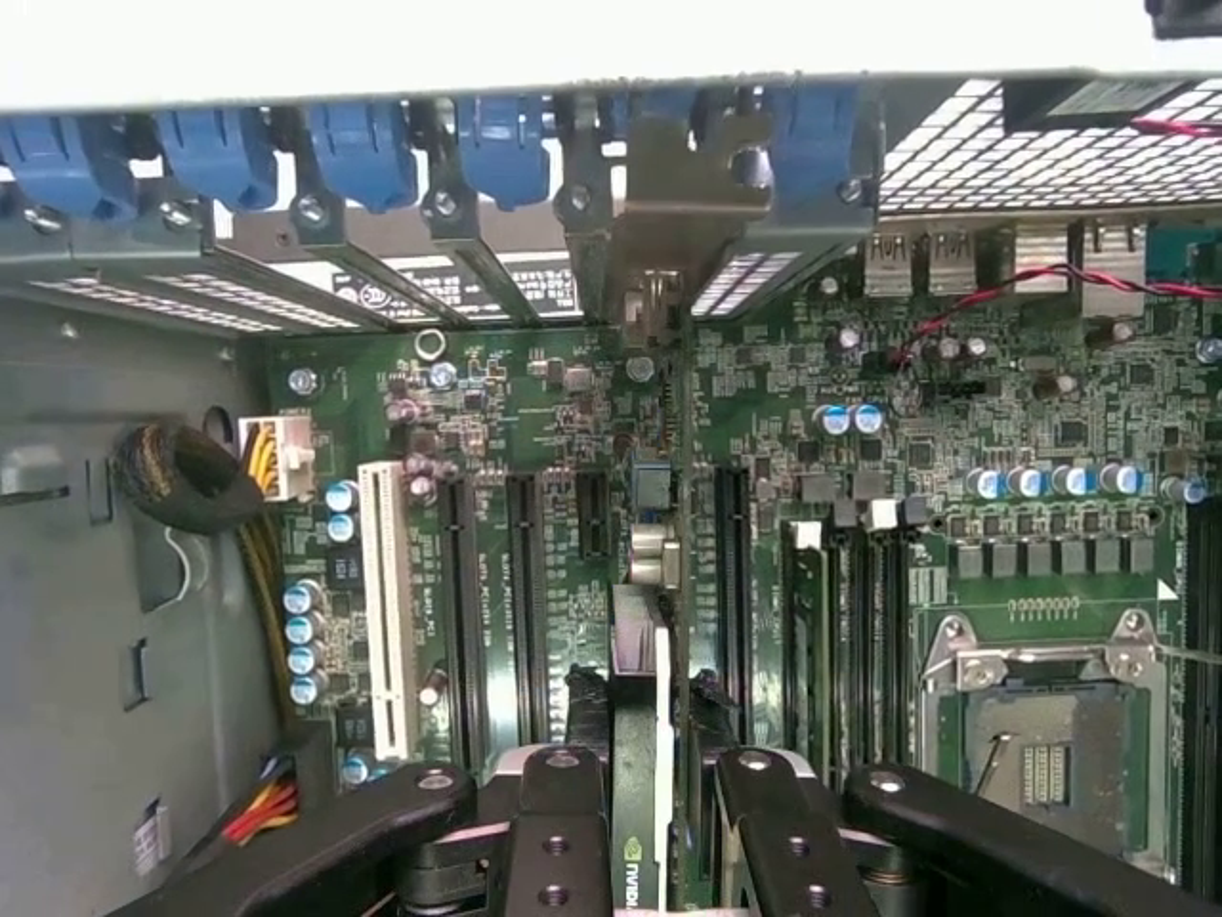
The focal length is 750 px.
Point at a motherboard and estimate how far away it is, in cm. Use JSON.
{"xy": [913, 554], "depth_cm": 22.7}
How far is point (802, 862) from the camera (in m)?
0.08
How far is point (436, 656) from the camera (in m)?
0.23
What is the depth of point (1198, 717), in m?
0.23
